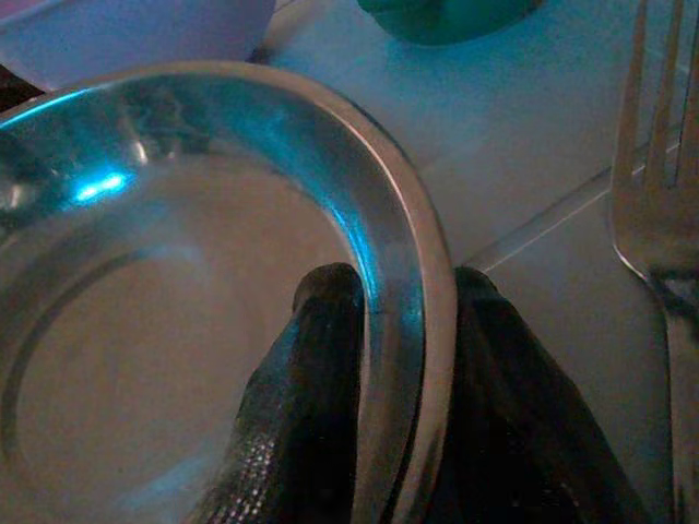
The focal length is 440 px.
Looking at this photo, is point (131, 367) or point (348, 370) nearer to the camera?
point (348, 370)

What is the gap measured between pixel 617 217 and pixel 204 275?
111mm

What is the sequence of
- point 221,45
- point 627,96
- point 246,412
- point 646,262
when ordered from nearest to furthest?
point 246,412, point 646,262, point 627,96, point 221,45

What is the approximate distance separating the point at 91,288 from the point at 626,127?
0.164 m

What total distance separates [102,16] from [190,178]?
6.4cm

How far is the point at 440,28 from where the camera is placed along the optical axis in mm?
158

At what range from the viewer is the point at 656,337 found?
87 mm

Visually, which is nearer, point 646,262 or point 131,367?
point 646,262

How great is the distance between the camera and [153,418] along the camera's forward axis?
11.2 cm

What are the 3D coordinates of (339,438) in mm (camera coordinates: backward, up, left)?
(-60, -25, 2)

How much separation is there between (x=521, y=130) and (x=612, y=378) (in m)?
0.076

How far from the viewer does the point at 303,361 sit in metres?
0.064

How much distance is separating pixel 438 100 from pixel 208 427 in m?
0.122

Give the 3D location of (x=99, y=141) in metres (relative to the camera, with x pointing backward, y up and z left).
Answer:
(-0.146, 0.038, 0.084)

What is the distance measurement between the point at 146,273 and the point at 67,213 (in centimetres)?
4.3

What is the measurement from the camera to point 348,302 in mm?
77

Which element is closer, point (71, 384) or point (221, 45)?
point (71, 384)

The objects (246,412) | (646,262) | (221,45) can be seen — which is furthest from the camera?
(221,45)

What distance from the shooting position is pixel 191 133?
14.6 cm

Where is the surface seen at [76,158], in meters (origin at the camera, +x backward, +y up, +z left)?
(-0.147, 0.033, 0.092)

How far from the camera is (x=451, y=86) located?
0.154m

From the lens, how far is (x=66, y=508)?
107mm

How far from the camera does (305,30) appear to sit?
0.678 ft
